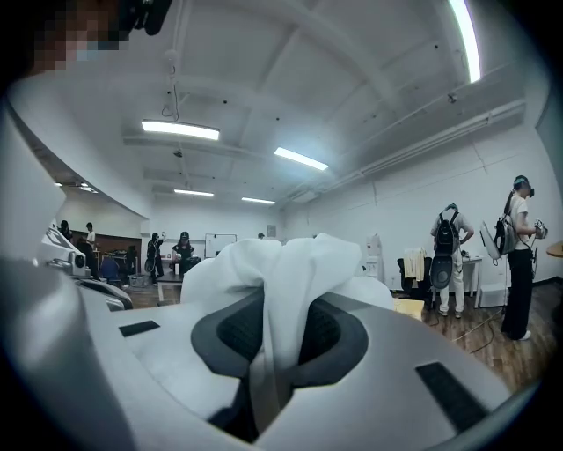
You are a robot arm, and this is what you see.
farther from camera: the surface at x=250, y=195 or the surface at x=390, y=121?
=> surface at x=250, y=195
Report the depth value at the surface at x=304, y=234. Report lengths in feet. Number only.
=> 18
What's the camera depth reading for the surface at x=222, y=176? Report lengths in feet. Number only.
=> 14
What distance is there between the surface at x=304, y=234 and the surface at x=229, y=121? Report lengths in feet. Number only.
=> 15
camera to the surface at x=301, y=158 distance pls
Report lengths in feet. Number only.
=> 8
